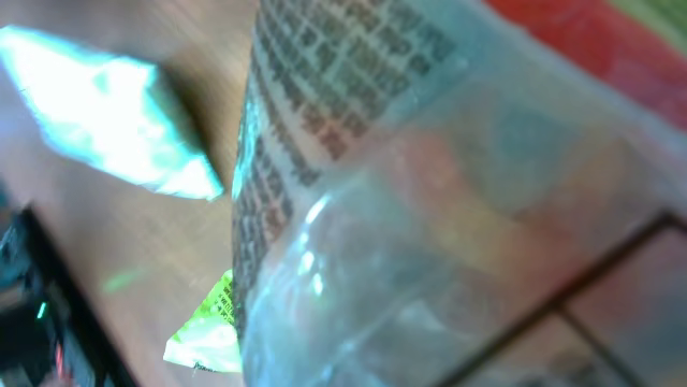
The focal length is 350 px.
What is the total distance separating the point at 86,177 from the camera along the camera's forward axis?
1.061 ft

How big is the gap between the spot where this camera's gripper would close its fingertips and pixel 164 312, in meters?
0.248

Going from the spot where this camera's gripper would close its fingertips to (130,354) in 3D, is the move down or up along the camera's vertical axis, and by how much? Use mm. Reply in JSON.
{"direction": "down", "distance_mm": 131}

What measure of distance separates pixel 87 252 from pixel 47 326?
0.317 feet

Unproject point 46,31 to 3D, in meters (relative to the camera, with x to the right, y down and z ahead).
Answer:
(-0.261, -0.142, 0.307)

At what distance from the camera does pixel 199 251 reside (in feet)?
0.764

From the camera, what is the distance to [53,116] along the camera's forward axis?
19.4cm

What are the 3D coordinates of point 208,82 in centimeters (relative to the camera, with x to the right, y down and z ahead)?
(-7.2, -6.0, 19.0)

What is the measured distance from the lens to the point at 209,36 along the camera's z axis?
0.182 m

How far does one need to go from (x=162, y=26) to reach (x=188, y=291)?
17.8 centimetres

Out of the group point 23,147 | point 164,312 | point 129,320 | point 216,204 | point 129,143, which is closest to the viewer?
point 129,143

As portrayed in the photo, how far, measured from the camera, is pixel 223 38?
17.6cm

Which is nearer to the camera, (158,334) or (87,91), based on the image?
(87,91)

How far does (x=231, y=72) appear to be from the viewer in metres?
0.178

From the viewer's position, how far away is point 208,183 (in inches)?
7.62

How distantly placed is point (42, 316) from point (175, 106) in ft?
1.149

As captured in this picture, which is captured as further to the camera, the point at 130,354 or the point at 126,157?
the point at 130,354

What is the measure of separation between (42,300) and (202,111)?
0.343 meters

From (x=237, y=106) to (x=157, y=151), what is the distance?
1.82 inches

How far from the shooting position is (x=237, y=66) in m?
0.174

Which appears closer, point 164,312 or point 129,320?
point 164,312

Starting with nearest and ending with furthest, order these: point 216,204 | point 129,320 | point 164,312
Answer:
point 216,204
point 164,312
point 129,320

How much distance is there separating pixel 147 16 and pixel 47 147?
260 mm

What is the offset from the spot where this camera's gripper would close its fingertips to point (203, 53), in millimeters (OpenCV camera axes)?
(-74, -110, 93)

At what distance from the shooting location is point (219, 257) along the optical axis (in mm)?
221

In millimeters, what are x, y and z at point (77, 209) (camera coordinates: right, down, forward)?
(-272, 18, 357)
